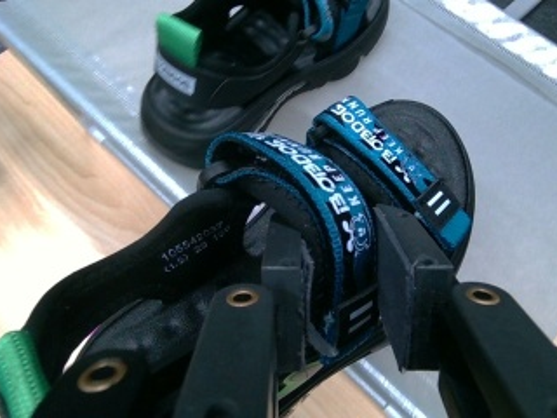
Prompt: Which has more distance from the camera: the point at (51, 258) or the point at (282, 89)?
Response: The point at (51, 258)

Prompt: Given the point at (462, 291) and the point at (152, 82), return the one farther from the camera.
Response: The point at (152, 82)

Prompt: Quick one: depth of the point at (228, 20)? No need to be exact.
Response: Roughly 25 cm

Prompt: Which of these is closer to the viewer: the point at (314, 91) or the point at (348, 206)?
Response: The point at (348, 206)

Prompt: Measure how far the point at (152, 82) and the point at (228, 20) are from each other. No need to be exact.
Response: Roughly 7 cm

Prompt: distance the point at (51, 258) and the point at (462, 291)
No need to be exact.
Response: Roughly 45 cm

